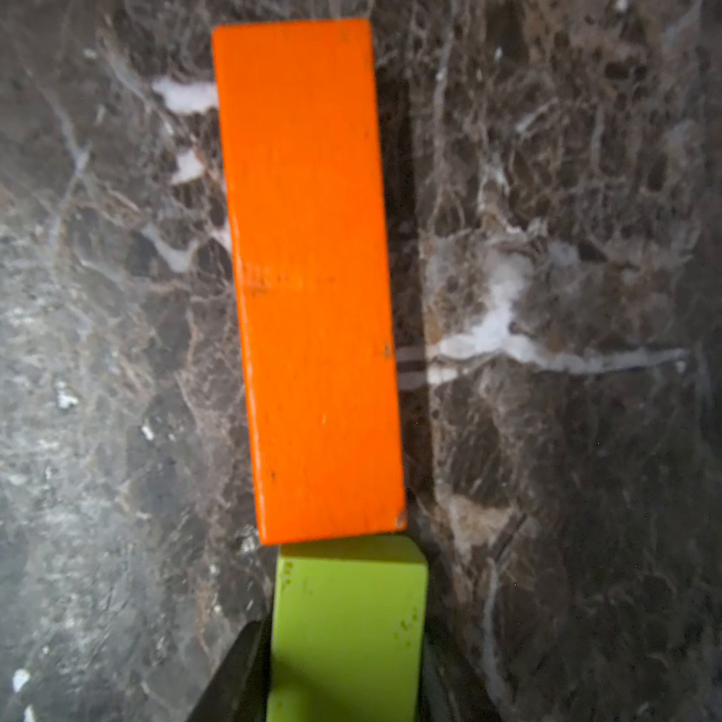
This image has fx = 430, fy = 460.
Operator: what's the side-to-side gap from the fingers to the orange block at (x=311, y=278)
Robot: left by 0.6 cm
Operator: How far forward of the tool tip is the orange block at (x=311, y=278), along the tool axis?
(A) 3.2 cm (B) 1.7 cm
Robot: B
Operator: Give the vertical distance between the gripper's pointing direction and the orange block at (x=311, y=278) in the hand-mounted camera view.
(A) up by 7.0 cm (B) down by 7.0 cm
Robot: A
